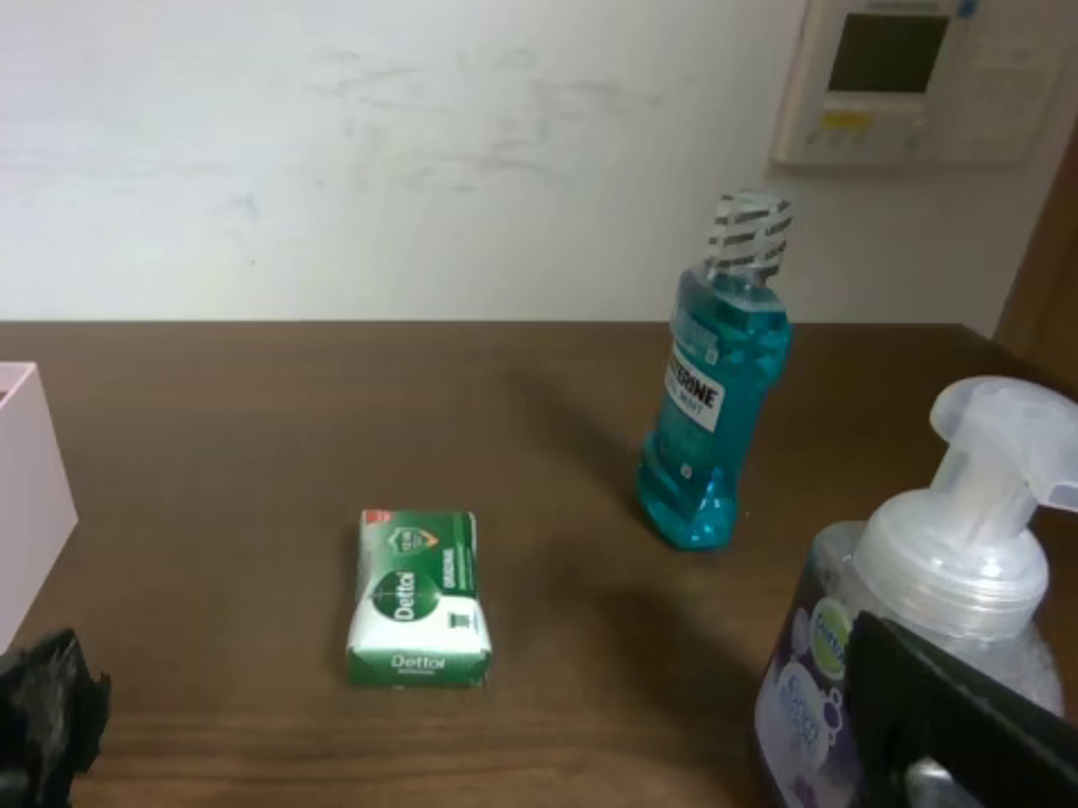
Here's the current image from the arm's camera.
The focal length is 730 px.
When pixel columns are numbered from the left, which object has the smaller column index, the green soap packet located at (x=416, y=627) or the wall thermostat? The green soap packet.
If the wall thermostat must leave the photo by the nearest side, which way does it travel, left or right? Right.
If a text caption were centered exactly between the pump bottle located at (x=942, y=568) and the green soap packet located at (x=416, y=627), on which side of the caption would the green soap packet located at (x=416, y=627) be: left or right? Left.
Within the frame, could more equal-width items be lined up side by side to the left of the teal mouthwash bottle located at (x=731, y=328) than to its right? Yes.
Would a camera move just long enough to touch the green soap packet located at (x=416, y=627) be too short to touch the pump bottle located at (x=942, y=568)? No.
